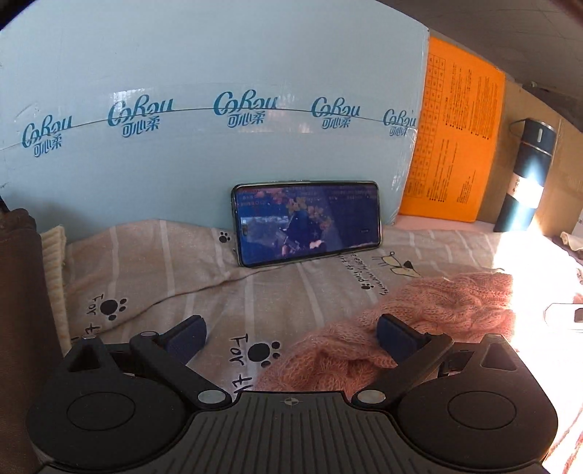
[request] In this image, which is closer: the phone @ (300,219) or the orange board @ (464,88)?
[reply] The phone.
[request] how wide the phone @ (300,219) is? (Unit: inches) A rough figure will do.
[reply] Something like 3 in.
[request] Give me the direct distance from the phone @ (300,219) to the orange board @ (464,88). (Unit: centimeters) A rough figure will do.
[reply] 34 cm or so.
